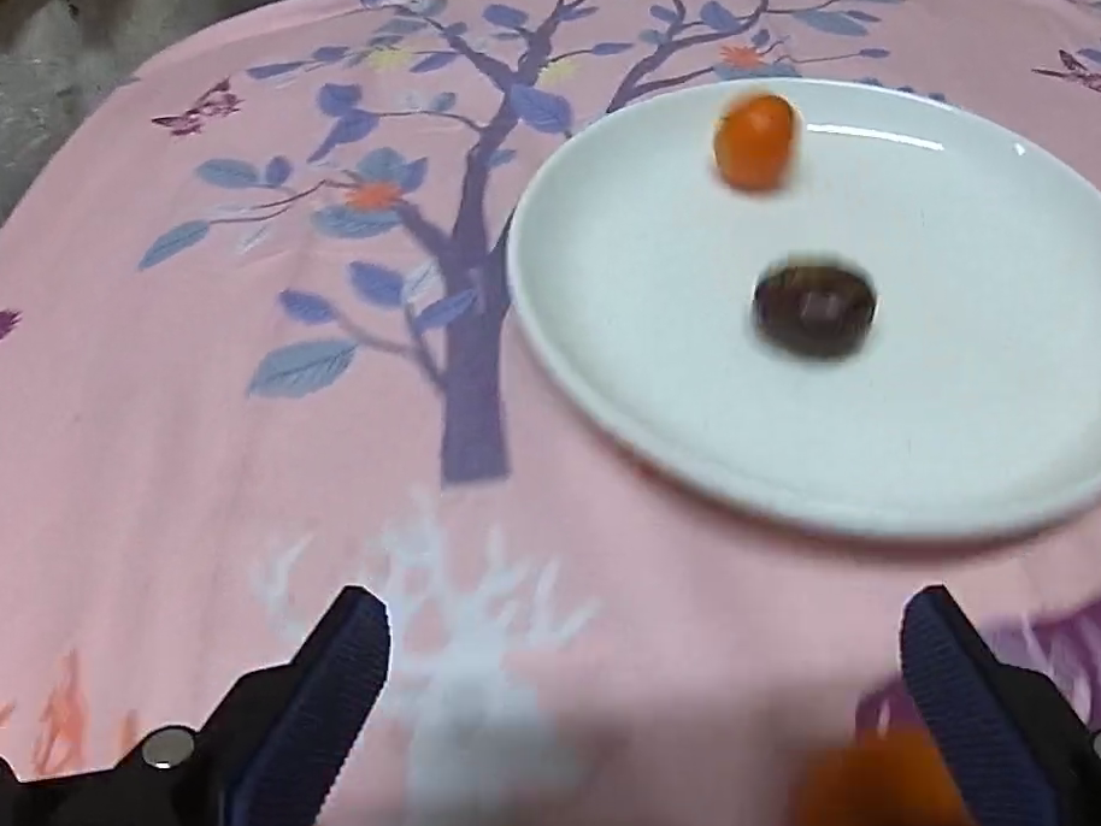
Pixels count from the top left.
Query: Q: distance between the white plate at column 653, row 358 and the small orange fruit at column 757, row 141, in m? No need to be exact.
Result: Just about 0.11 m.
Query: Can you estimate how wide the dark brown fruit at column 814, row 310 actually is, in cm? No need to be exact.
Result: roughly 4 cm
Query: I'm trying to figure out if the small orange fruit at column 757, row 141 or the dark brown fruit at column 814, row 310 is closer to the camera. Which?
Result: The dark brown fruit is closer to the camera.
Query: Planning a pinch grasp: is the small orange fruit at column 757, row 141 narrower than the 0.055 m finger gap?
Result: yes
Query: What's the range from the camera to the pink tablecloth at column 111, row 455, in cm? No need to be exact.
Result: Maybe 23 cm.
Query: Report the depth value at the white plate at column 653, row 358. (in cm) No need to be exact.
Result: Maybe 26 cm.
